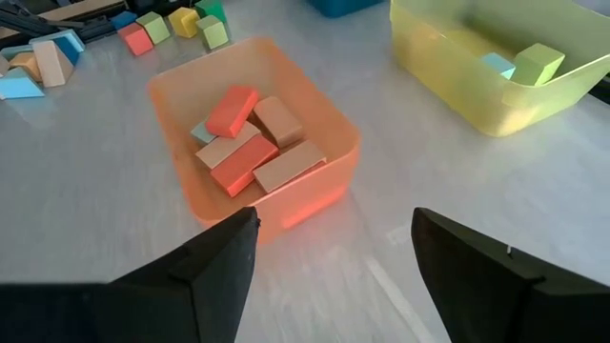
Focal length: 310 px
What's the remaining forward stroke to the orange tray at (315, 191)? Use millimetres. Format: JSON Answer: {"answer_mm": 109}
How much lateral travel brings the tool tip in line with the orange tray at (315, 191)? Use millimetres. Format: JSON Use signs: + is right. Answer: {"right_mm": -4}
